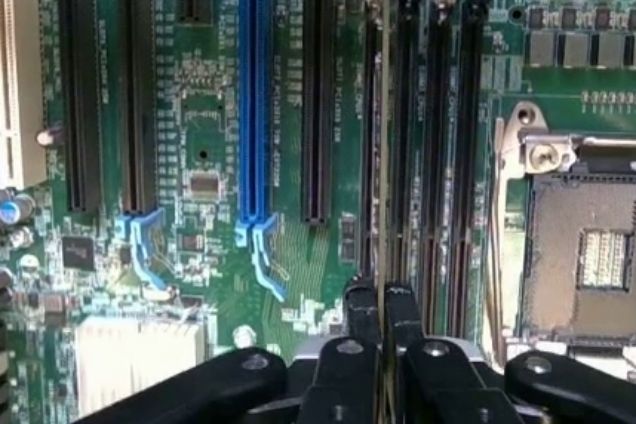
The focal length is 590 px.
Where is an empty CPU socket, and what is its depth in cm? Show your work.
Position in the image: (610, 252)
Edges: (600, 343), (612, 176)
Apparent size = sqrt((612 - 600)**2 + (343 - 176)**2) = 167 px
Real size ~ 5.7 cm
Distance = focal length * real size / apparent size = 590 * 5.7 / 167 = 20.1 cm
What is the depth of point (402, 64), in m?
0.187
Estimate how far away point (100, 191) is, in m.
0.204
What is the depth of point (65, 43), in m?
0.192
